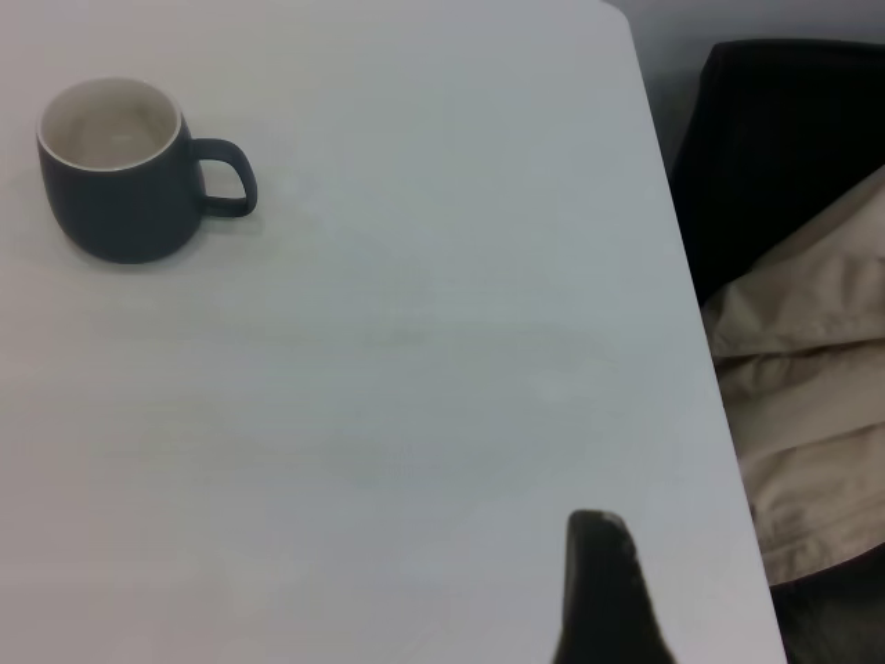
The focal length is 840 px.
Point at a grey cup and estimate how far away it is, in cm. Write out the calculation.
Position in the image: (114, 173)
Opposite edges: (51, 207), (190, 134)
Span in pixels = √((190 − 51)² + (207 − 134)²) = 157 px
Actual span ≈ 9.8 cm
Distance = focal length × actual span / span in pixels = 840 × 9.8 / 157 = 52.4 cm
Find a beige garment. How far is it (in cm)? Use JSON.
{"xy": [802, 346], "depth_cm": 65.8}
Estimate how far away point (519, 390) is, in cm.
54.8
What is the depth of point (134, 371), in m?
0.517
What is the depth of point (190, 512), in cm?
47.8
